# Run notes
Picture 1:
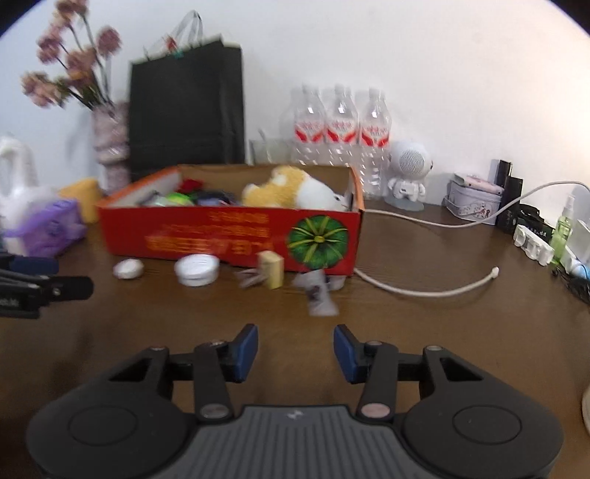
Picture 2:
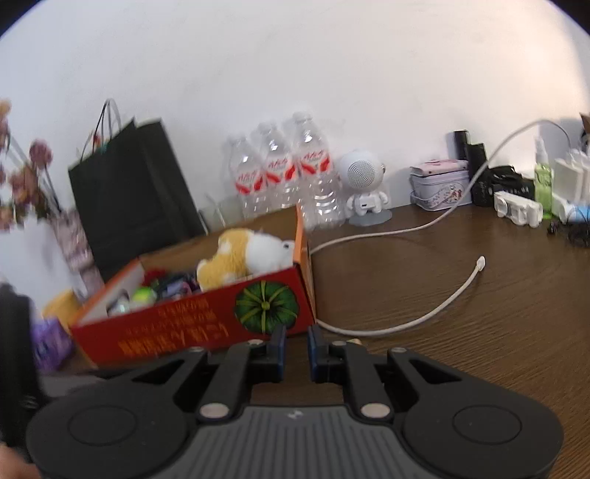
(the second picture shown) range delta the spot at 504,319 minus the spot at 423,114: -26 cm
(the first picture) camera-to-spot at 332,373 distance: 19 cm
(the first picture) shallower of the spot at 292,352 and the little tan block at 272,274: the spot at 292,352
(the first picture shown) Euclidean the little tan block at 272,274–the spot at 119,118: 57 cm
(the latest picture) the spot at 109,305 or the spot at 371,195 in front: the spot at 109,305
